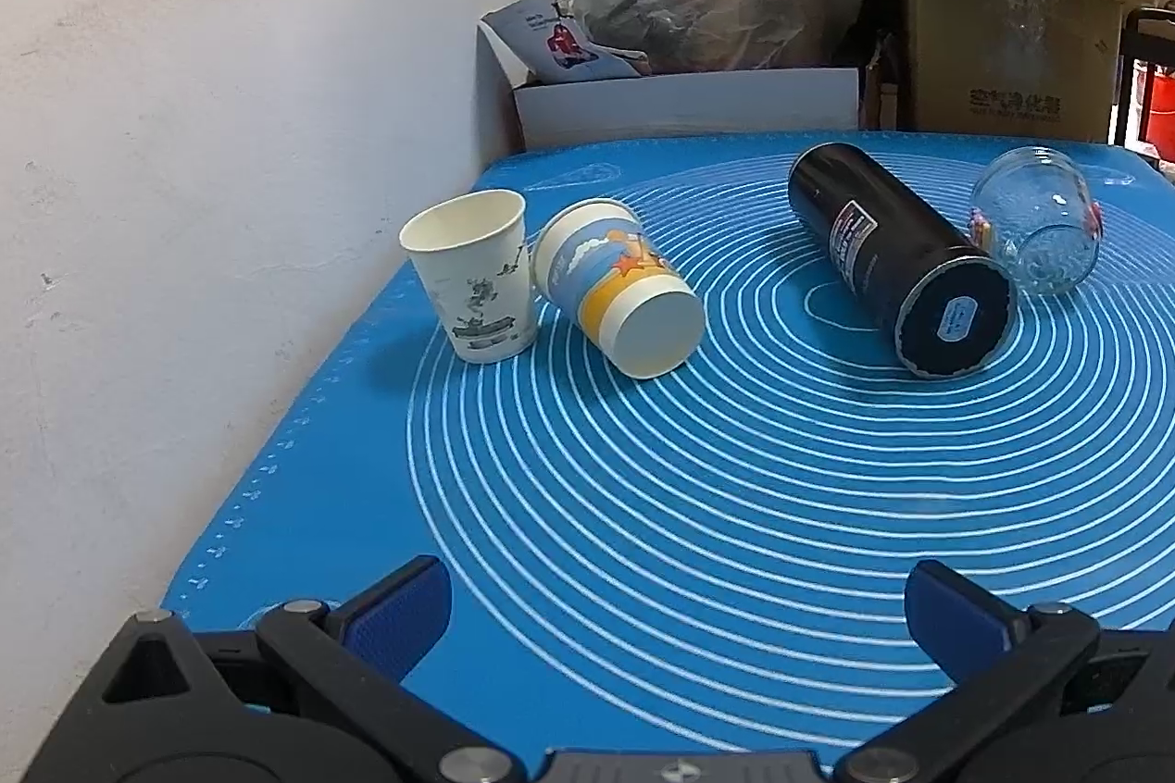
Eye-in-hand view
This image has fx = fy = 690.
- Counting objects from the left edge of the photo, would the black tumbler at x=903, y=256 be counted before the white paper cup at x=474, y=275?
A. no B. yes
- A.
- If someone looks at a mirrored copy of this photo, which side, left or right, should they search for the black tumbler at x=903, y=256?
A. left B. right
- A.
